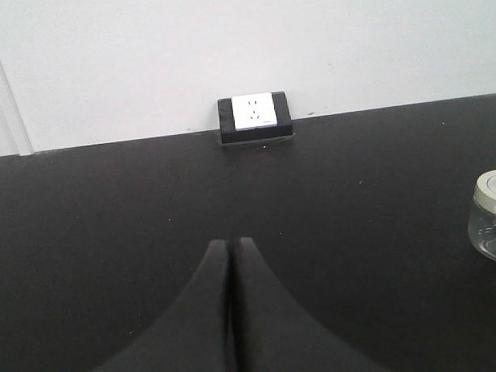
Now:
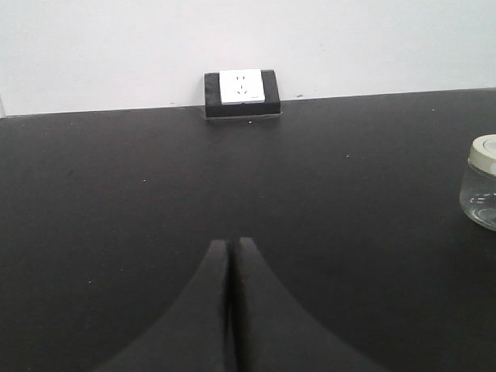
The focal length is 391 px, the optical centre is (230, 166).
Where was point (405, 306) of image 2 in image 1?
[418, 344]
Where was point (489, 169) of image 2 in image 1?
[492, 209]
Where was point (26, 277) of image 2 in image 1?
[76, 327]
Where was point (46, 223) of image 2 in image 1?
[86, 269]
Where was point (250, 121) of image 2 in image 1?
[264, 146]
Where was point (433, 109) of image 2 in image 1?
[442, 122]
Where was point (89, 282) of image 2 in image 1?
[131, 330]
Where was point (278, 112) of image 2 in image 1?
[290, 133]
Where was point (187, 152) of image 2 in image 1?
[207, 184]
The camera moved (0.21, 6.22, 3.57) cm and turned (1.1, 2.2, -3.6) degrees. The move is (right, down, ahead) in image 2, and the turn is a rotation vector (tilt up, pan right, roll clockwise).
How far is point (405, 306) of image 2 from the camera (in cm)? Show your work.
Match in image 1: (418, 344)
Lens distortion: small
Corrected for the turn = (418, 344) rotated by (-1.1, -2.2, 3.6) degrees = (390, 361)
Shift in y = 361 - 306 = 55 px
Pixels from centre = 361 - 166 = 195 px
Depth = (focal length * move down - pixels from centre * move ahead) / shift = (391 * 6.22 - 195 * 3.57) / 55 = (2432.02 - 696.15) / 55 = 1735.87 / 55 = 31.6 cm
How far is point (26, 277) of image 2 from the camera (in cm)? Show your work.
Match in image 1: (76, 327)
Lens distortion: small
Corrected for the turn = (76, 327) rotated by (-1.1, -2.2, 3.6) degrees = (47, 328)
Shift in y = 328 - 277 = 51 px
Pixels from centre = 328 - 166 = 162 px
Depth = (focal length * move down - pixels from centre * move ahead) / shift = (391 * 6.22 - 162 * 3.57) / 51 = (2432.02 - 578.34) / 51 = 1853.68 / 51 = 36.3 cm
